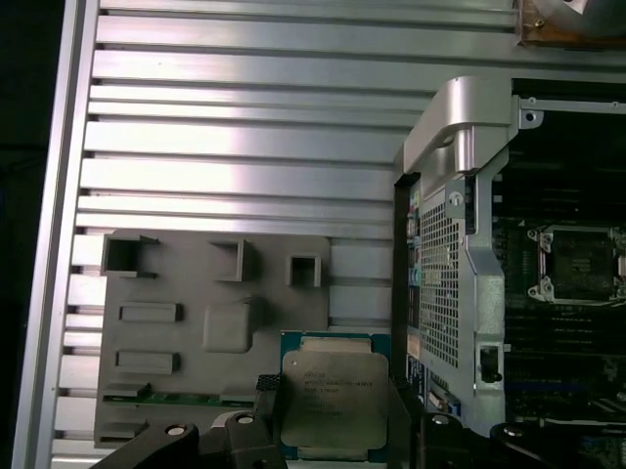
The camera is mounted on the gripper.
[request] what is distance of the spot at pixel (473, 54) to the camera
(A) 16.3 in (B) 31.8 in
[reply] A
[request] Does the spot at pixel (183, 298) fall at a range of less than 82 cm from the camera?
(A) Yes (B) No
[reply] A
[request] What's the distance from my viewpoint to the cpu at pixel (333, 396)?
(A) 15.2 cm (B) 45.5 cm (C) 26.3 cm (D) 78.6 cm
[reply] A
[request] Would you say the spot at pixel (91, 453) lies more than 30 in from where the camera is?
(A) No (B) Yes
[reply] A
